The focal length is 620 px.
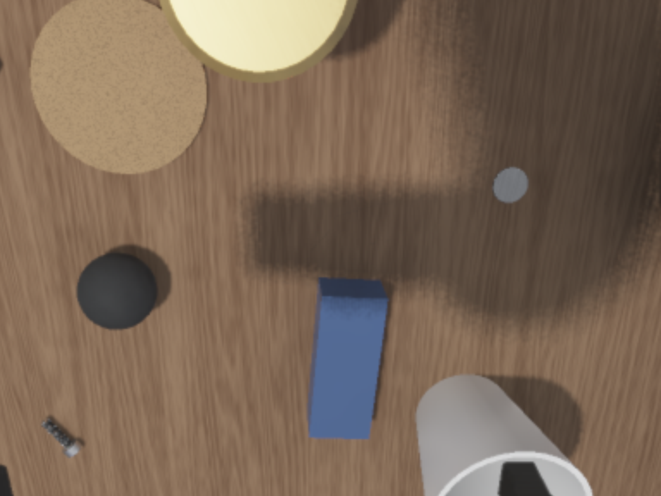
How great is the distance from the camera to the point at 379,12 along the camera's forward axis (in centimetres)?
32.3

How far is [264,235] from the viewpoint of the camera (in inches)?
14.10

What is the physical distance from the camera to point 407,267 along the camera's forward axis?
373 millimetres

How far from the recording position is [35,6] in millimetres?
307

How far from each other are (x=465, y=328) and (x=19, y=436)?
11.60 inches

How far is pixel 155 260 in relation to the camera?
358 mm

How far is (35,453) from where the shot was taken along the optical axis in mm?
396

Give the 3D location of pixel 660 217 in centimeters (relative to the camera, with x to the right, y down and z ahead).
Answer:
(19.2, -1.7, 37.6)

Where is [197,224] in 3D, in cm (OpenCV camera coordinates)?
(-7.6, -1.3, 35.2)

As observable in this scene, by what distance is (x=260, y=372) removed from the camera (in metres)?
0.389

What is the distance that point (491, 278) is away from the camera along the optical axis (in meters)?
0.380

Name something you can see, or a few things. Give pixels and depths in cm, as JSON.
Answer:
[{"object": "coin", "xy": [510, 185], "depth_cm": 35.9}, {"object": "coaster", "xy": [117, 83], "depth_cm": 31.9}, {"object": "ball", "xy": [116, 291], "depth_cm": 31.9}, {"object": "bolt", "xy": [62, 438], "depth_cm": 38.5}, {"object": "block", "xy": [345, 357], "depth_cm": 36.0}]
